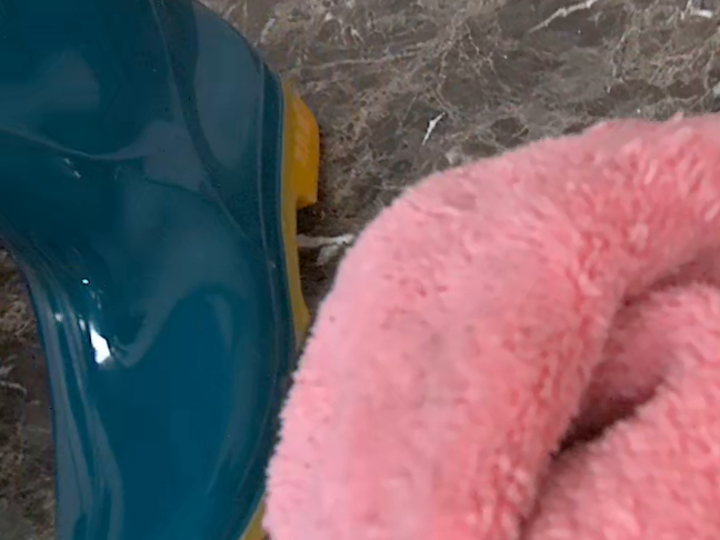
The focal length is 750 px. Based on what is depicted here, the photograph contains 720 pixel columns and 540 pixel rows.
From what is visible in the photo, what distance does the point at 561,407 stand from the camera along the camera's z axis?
7.3cm

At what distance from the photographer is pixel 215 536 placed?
12.82 inches

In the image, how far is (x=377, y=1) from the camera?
17.09 inches

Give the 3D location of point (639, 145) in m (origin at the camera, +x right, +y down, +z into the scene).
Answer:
(0.033, -0.014, 0.083)

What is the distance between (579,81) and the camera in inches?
13.88

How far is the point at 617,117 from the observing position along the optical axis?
0.335 m

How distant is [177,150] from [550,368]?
274mm

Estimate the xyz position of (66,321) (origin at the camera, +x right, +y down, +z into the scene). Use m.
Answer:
(-0.103, 0.020, 0.332)

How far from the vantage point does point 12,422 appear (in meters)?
0.433

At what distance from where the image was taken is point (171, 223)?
328mm

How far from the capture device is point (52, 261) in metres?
0.319

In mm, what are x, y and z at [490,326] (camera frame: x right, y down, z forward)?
(14, 5, 76)

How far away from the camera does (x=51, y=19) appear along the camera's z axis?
0.284 m
